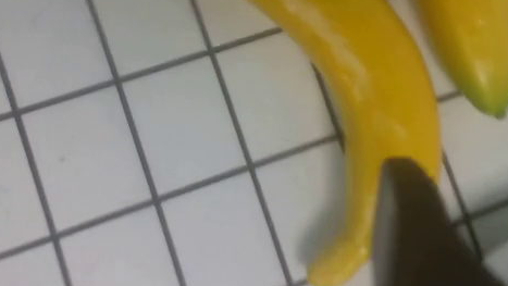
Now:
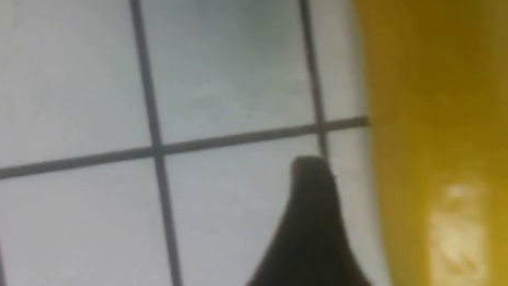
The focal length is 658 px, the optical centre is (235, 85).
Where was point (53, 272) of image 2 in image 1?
[252, 136]
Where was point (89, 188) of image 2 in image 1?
[263, 82]
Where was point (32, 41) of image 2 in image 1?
[214, 3]
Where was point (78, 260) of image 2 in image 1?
[266, 126]
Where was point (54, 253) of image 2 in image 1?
[251, 124]
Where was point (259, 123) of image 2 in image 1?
hidden
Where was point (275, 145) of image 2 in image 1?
hidden
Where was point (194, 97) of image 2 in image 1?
hidden
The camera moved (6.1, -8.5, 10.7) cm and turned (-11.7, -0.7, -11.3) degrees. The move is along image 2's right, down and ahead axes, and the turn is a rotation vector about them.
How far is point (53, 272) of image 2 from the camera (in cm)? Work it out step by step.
Same point in image 1: (252, 136)
Lens distortion: small
Corrected for the turn = (252, 136) rotated by (11.7, 0.7, 11.3) degrees = (263, 5)
Parallax in y = 5 - 272 = -267 px
Pixels from centre = 5 - 85 = -80 px
Depth = (focal length * move down - pixels from centre * move ahead) / parallax = (658 * (-8.5) - (-80) * 10.7) / (-267) = (-5593 - (-856)) / (-267) = -4737 / (-267) = 17.7 cm
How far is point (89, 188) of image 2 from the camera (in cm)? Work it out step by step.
Same point in image 1: (263, 82)
Lens distortion: small
Corrected for the turn = (263, 82) rotated by (11.7, 0.7, 11.3) degrees = (285, -47)
Parallax in y = -47 - 188 = -235 px
Pixels from centre = -47 - 85 = -132 px
Depth = (focal length * move down - pixels from centre * move ahead) / parallax = (658 * (-8.5) - (-132) * 10.7) / (-235) = (-5593 - (-1412.4)) / (-235) = -4180.6 / (-235) = 17.8 cm
